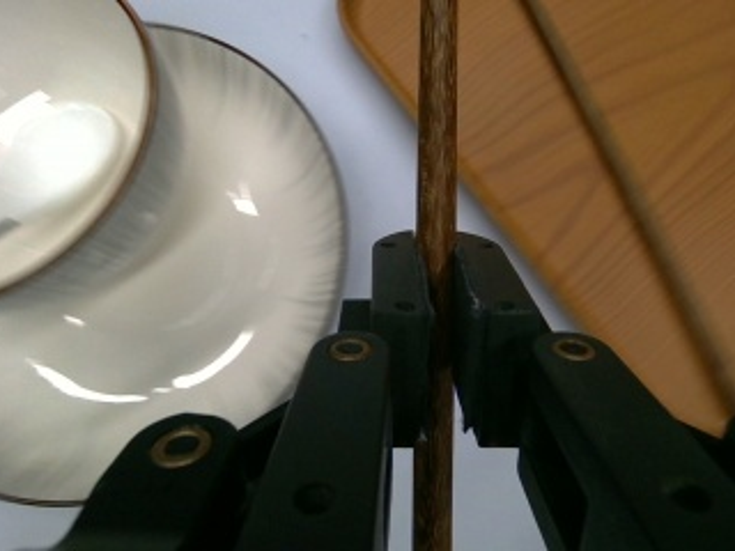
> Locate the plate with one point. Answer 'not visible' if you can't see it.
(246, 265)
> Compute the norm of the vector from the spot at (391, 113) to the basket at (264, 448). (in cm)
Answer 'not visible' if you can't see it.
not visible
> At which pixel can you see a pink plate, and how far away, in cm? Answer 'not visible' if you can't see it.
not visible
